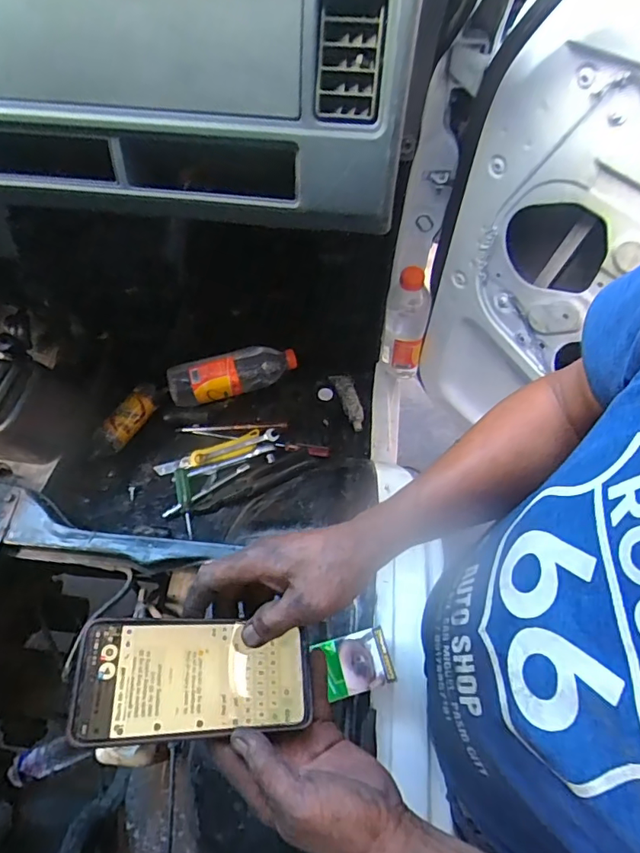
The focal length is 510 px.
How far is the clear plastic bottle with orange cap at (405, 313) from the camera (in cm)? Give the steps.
Opposite edges: (415, 265), (395, 372)
Actual size across the view ≈ 19.8 cm
Size in pixels = √((415 - 395)² + (372 - 265)²) = 109 px
Distance from the camera = focal length · actual size / size in pixels = 510 · 19.8 / 109 = 92.6 cm
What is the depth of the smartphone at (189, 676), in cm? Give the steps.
Opposite edges: (72, 687), (311, 685)
Actual size across the view ≈ 17.4 cm
Size in pixels = √((311 - 72)² + (687 - 685)²) = 239 px
Distance from the camera = focal length · actual size / size in pixels = 510 · 17.4 / 239 = 37.1 cm
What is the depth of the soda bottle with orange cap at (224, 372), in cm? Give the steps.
Opposite edges: (168, 390), (296, 358)
Actual size across the view ≈ 26.3 cm
Size in pixels = √((296 - 168)² + (390 - 358)²) = 132 px
Distance from the camera = focal length · actual size / size in pixels = 510 · 26.3 / 132 = 101.6 cm
